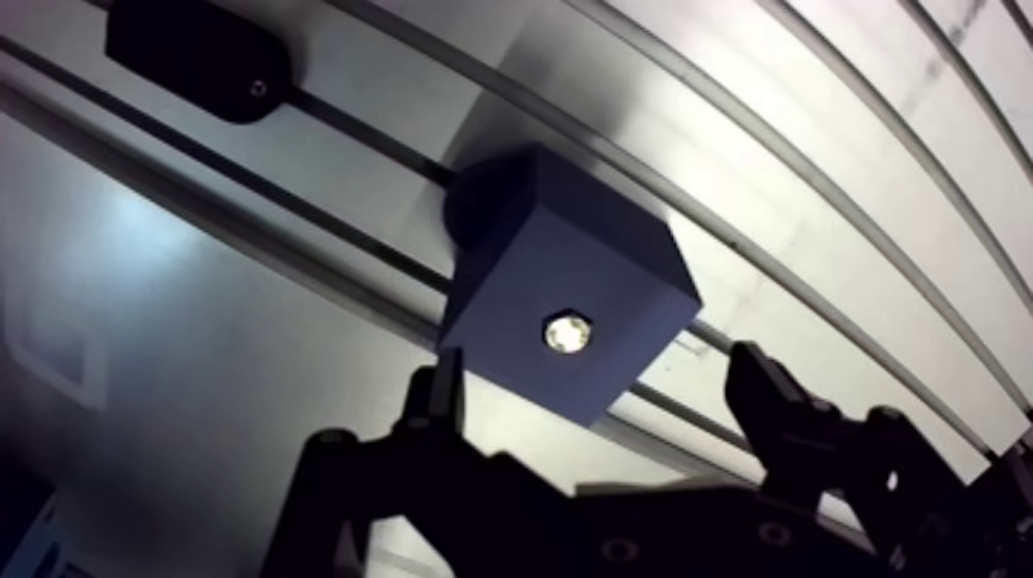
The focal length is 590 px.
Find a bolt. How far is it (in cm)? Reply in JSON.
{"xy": [566, 331], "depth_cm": 21.7}
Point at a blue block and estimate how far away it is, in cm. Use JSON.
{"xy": [523, 254], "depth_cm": 20.3}
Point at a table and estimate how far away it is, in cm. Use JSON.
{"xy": [861, 185], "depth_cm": 24.8}
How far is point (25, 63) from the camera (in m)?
0.234
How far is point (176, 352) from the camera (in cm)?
31.6
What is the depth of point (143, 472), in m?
0.386
